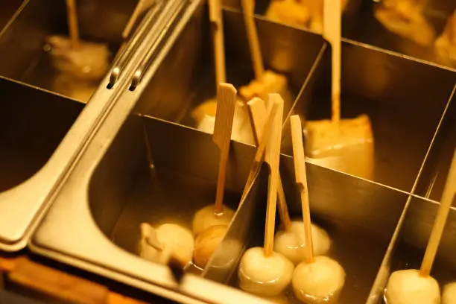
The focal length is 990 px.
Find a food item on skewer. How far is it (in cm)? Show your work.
Location: (264, 259)
Endpoints: (263, 295), (276, 94)
Apparent size = sqrt((276 - 263)^2 + (295 - 94)^2) = 201 px
Physical size: about 13.4 cm
Depth = focal length * physical size / apparent size = 990 * 13.4 / 201 = 66.0 cm
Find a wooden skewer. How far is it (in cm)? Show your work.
Location: (273, 173)
Endpoints: (267, 256), (277, 94)
Apparent size = sqrt((277 - 267)^2 + (256 - 94)^2) = 162 px
Physical size: about 10.3 cm
Depth = focal length * physical size / apparent size = 990 * 10.3 / 162 = 62.9 cm
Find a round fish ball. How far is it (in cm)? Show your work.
Location: (264, 273)
Endpoints: (239, 268), (290, 277)
Apparent size = sqrt((290 - 239)^2 + (277 - 268)^2) = 52 px
Physical size: about 3.5 cm
Depth = focal length * physical size / apparent size = 990 * 3.5 / 52 = 66.6 cm
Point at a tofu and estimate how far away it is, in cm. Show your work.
Location: (342, 145)
Endpoints: (304, 134), (373, 155)
Apparent size = sqrt((373 - 304)^2 + (155 - 134)^2) = 72 px
Physical size: about 5.3 cm
Depth = focal length * physical size / apparent size = 990 * 5.3 / 72 = 72.9 cm
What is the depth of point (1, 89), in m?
0.735
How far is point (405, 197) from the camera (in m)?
0.660
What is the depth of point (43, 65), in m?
0.834
